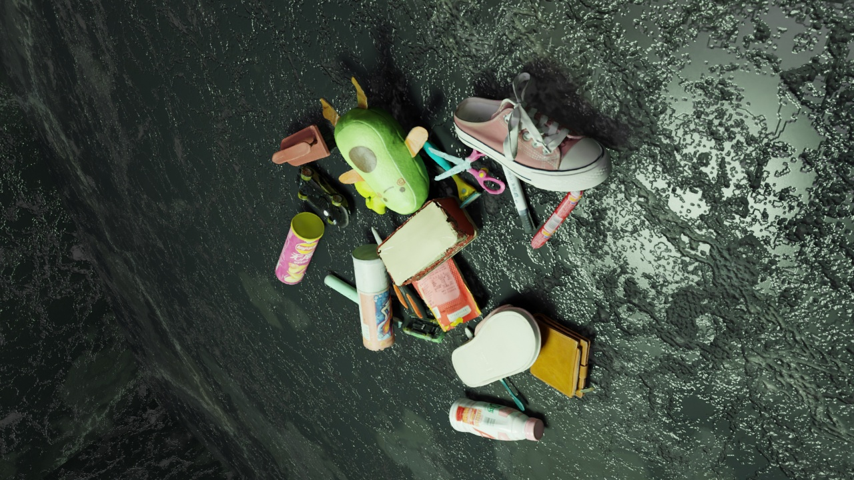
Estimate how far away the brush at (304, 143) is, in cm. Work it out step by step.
Opposite edges: (272, 162), (322, 136)
Physical size parallel to the image plane ≈ 10.8 cm
Size in the image = sqrt((322 - 272)^2 + (162 - 136)^2) = 56 px
Focal length ≈ 610 px
Distance = focal length * physical size / size in the image = 610 * 10.8 / 56 = 117.6 cm
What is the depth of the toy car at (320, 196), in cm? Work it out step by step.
Opposite edges: (298, 175), (349, 224)
Physical size parallel to the image plane ≈ 14.2 cm
Size in the image = sqrt((349 - 298)^2 + (224 - 175)^2) = 71 px
Distance = focal length * physical size / size in the image = 610 * 14.2 / 71 = 122.0 cm
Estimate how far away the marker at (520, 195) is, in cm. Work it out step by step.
Opposite edges: (509, 169), (530, 233)
Physical size parallel to the image plane ≈ 10.1 cm
Size in the image = sqrt((530 - 509)^2 + (233 - 169)^2) = 67 px
Distance = focal length * physical size / size in the image = 610 * 10.1 / 67 = 92.0 cm
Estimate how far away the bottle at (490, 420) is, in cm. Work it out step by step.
Opposite edges: (449, 411), (543, 433)
Physical size parallel to the image plane ≈ 19.1 cm
Size in the image = sqrt((543 - 449)^2 + (433 - 411)^2) = 97 px
Distance = focal length * physical size / size in the image = 610 * 19.1 / 97 = 120.1 cm
